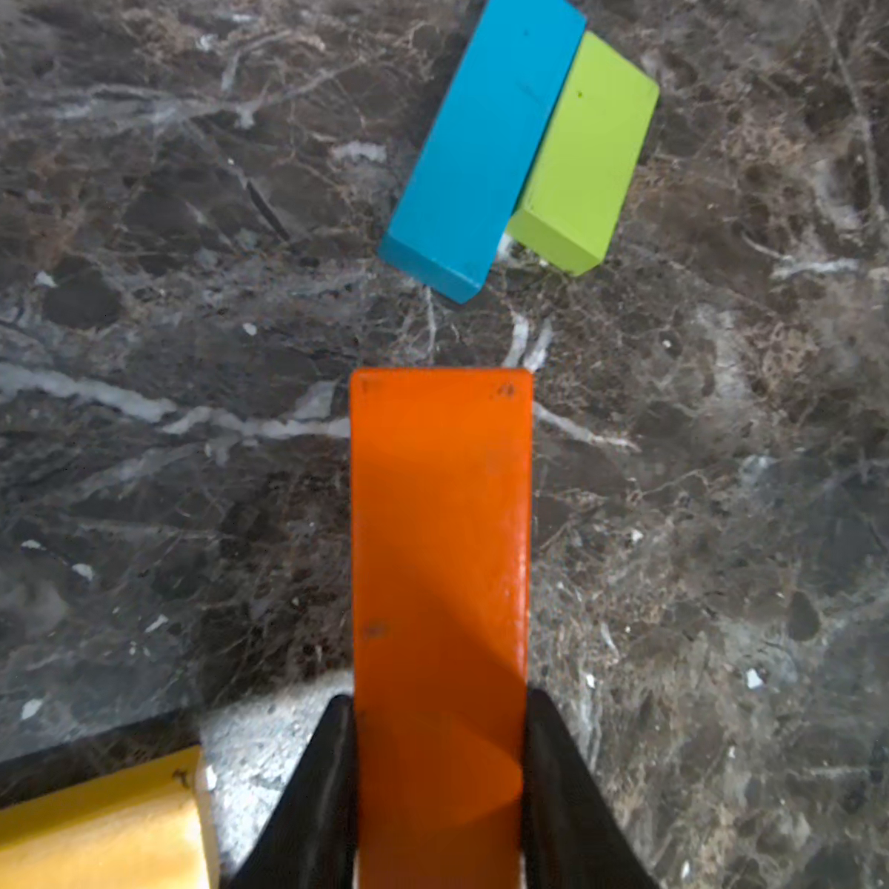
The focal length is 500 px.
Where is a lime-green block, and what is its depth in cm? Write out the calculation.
Position in the image: (584, 155)
Edges: (548, 261), (627, 60)
Apparent size = sqrt((627 - 548)**2 + (261 - 60)**2) = 216 px
Real size ~ 6.4 cm
Depth = focal length * real size / apparent size = 500 * 6.4 / 216 = 14.8 cm
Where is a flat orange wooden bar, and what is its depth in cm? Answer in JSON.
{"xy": [441, 538], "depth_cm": 8.0}
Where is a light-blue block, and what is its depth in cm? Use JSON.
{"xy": [480, 147], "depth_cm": 13.8}
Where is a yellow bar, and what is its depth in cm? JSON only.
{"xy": [52, 838], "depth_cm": 9.9}
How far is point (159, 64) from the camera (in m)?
0.128
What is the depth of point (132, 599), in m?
0.119
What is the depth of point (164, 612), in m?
0.121
